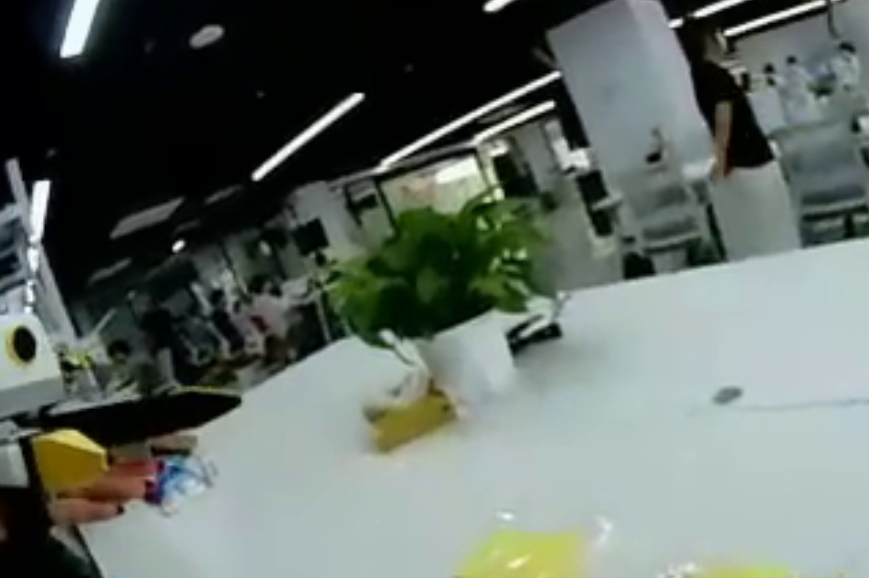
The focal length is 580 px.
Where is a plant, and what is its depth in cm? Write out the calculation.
Location: (459, 267)
Edge pixels: (336, 298), (541, 238)
Apparent size = sqrt((541 - 336)**2 + (298 - 238)**2) = 214 px
Real size ~ 35.0 cm
Distance = focal length * real size / apparent size = 580 * 35.0 / 214 = 94.9 cm
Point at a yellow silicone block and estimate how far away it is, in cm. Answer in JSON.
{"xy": [522, 576], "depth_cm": 40.3}
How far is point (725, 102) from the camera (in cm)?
227.2
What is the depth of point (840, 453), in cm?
41.1
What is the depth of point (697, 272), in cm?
114.1
